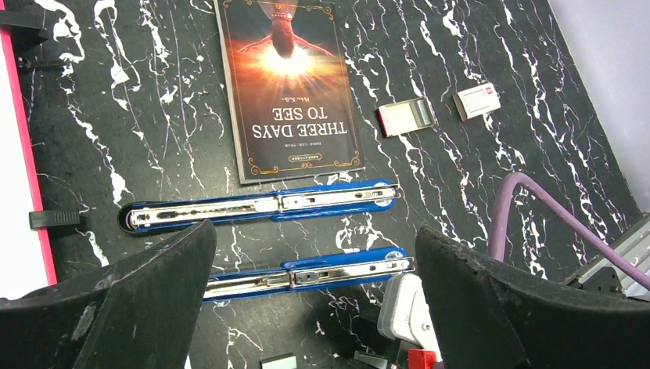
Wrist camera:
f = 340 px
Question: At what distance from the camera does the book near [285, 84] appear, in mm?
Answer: 373

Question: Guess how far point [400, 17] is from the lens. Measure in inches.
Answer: 18.3

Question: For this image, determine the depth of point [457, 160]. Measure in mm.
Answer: 461

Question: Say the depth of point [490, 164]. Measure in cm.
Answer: 48.1

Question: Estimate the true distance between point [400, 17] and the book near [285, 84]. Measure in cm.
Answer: 20.9

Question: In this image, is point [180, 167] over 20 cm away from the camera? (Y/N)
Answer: Y

